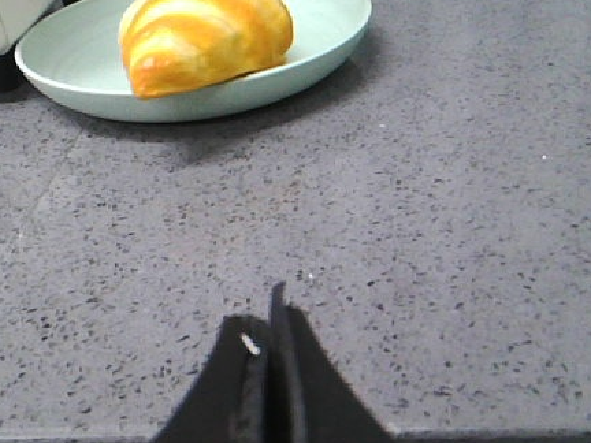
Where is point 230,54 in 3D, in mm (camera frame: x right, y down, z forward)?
(-28, -72, 284)

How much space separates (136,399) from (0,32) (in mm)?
239

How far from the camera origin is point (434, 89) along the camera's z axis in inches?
13.23

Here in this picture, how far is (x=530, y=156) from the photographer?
0.278 meters

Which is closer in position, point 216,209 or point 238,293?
point 238,293

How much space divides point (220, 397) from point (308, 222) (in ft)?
0.552

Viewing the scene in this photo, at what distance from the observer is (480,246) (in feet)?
0.767

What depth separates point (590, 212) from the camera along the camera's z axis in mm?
244

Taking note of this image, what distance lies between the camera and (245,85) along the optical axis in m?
0.296

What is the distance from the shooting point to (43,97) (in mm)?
368

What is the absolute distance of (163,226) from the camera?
0.847 ft

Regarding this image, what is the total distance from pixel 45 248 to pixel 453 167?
163 millimetres

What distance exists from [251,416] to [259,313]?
132mm

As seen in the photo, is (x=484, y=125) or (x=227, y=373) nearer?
(x=227, y=373)

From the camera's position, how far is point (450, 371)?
0.628 feet

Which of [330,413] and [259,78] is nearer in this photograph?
[330,413]

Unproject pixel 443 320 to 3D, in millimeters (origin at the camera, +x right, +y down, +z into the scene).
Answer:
(44, 29, 207)

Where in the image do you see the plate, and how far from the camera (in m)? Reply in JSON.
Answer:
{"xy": [326, 21], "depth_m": 0.395}
